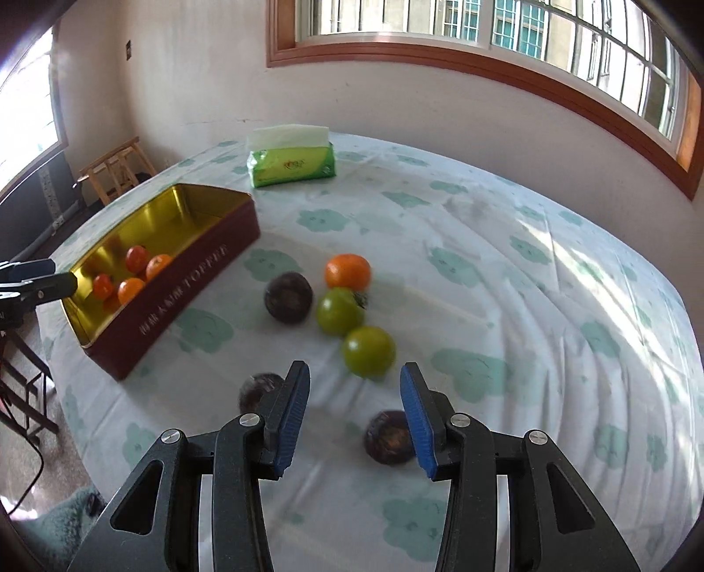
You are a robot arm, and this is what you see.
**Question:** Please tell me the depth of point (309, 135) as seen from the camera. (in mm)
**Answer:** Maybe 360 mm.

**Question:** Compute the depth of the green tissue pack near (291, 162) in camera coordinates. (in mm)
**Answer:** I'd say 367 mm.

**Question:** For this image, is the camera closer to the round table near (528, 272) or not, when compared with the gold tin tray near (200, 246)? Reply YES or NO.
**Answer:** NO

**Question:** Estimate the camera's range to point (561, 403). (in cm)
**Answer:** It's 16.5 cm away.

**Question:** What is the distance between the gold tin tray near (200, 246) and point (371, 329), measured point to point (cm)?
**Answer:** About 17.2 cm.

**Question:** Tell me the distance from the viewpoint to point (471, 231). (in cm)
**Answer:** Depth: 31.7 cm.

